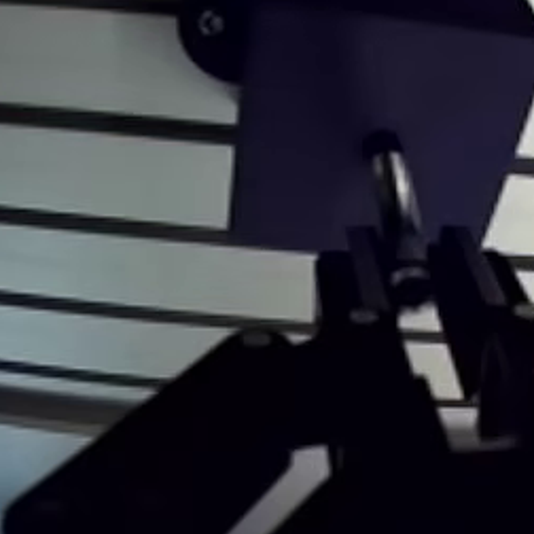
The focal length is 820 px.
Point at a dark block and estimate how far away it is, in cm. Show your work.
Pixel: (401, 45)
Opposite edges: (244, 75), (528, 108)
Size in pixels = sqrt((528 - 244)^2 + (108 - 75)^2) = 286 px
Physical size ≈ 7.3 cm
Distance = focal length * physical size / size in pixels = 820 * 7.3 / 286 = 20.9 cm
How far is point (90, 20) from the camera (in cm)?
26.6
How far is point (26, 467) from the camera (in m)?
0.418
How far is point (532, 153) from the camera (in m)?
0.298
